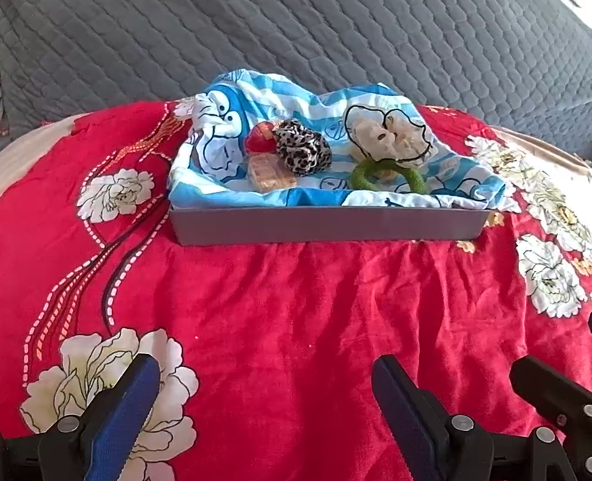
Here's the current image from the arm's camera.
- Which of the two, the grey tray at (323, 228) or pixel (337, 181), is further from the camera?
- pixel (337, 181)
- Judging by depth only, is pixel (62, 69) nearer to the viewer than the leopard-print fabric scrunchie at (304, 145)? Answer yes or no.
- no
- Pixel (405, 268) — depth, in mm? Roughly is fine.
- 254 mm
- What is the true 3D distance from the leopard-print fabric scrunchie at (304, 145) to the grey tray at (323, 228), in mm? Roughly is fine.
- 76 mm
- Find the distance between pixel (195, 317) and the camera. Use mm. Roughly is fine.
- 210 mm
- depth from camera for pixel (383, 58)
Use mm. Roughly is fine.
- 610 mm
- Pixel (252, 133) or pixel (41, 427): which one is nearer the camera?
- pixel (41, 427)
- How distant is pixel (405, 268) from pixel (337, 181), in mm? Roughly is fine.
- 129 mm
